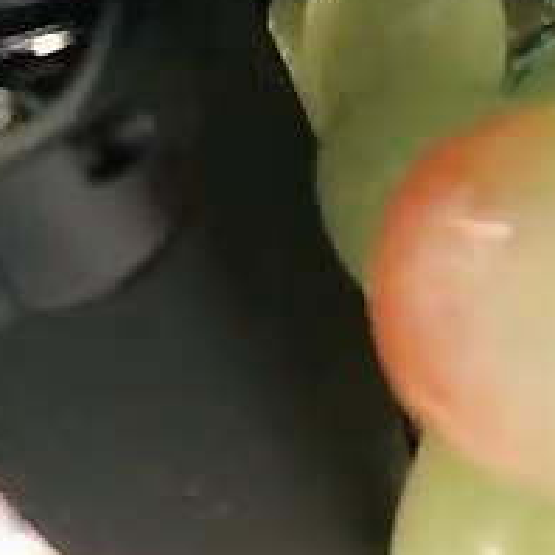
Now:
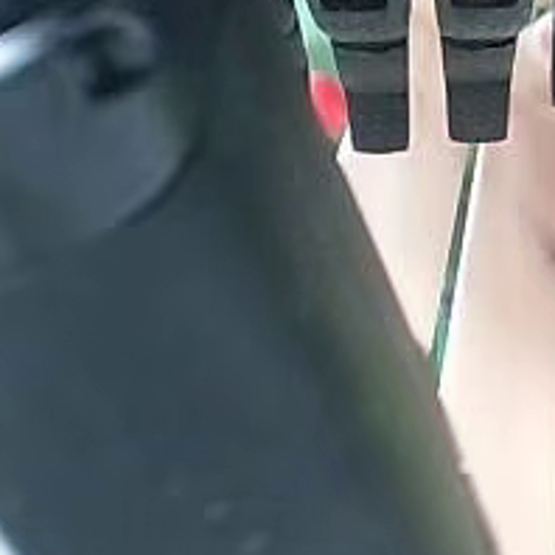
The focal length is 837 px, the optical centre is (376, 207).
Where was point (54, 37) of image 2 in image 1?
moved
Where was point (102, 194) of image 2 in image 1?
moved
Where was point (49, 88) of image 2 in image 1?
moved
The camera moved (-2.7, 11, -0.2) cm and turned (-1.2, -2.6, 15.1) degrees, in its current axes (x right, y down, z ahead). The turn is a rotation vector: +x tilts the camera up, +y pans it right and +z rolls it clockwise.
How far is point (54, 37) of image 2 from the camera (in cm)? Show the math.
Same point in image 1: it moved, so can't triangulate
Estimated depth ≈ 5.2 cm
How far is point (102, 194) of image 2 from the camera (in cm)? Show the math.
Same point in image 1: it moved, so can't triangulate
Estimated depth ≈ 5.6 cm
